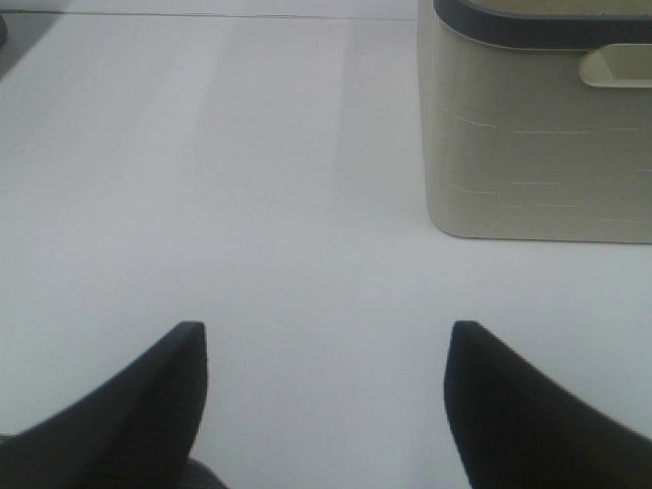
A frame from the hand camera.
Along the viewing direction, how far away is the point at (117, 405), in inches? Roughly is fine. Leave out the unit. 3
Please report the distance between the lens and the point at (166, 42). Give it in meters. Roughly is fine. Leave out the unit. 0.65
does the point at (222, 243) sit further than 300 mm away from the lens yes
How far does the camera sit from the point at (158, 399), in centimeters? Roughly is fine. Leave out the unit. 9
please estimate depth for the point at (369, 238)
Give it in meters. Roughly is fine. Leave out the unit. 0.43
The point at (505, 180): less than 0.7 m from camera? yes
